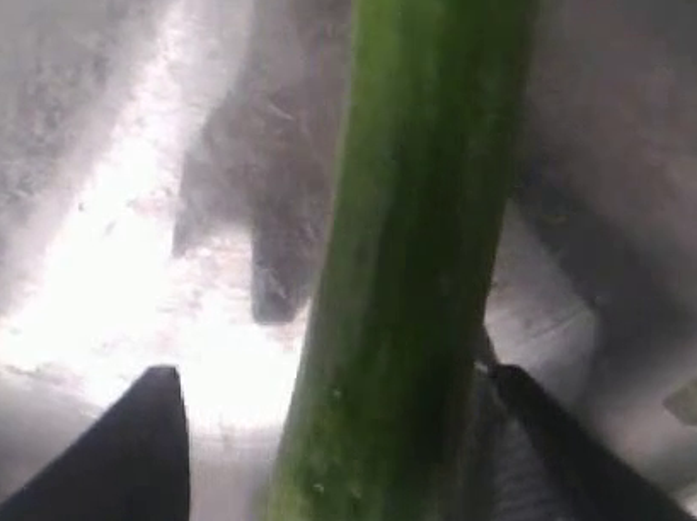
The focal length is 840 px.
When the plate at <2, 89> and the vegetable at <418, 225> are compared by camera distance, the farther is the plate.
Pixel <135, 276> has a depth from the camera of 154 mm.
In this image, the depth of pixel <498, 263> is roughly 146 mm.
